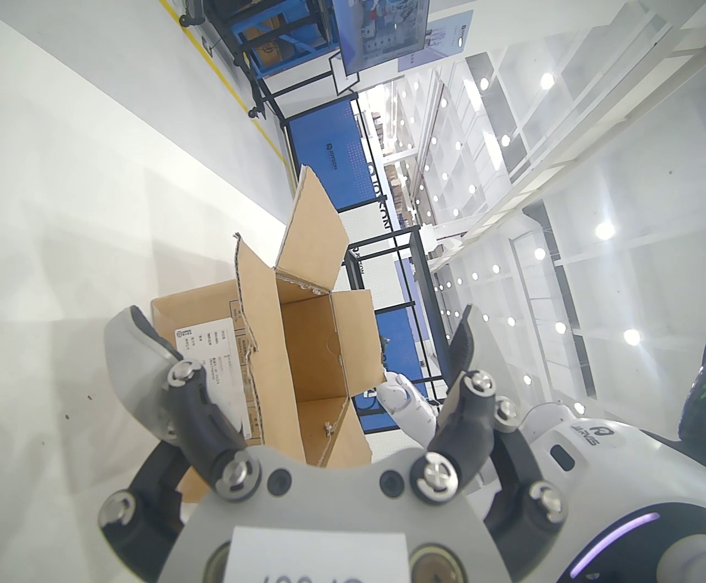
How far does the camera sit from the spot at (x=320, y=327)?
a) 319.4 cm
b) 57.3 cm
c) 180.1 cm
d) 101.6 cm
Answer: b) 57.3 cm
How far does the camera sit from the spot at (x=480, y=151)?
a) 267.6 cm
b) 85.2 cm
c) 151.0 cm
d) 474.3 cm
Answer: d) 474.3 cm
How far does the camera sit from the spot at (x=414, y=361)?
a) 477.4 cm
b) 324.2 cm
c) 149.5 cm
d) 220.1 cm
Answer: b) 324.2 cm
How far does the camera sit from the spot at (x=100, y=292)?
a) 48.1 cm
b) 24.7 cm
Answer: b) 24.7 cm
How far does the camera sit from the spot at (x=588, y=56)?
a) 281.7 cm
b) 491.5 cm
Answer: a) 281.7 cm
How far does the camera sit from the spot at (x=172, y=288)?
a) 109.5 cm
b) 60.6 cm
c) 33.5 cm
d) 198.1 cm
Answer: c) 33.5 cm
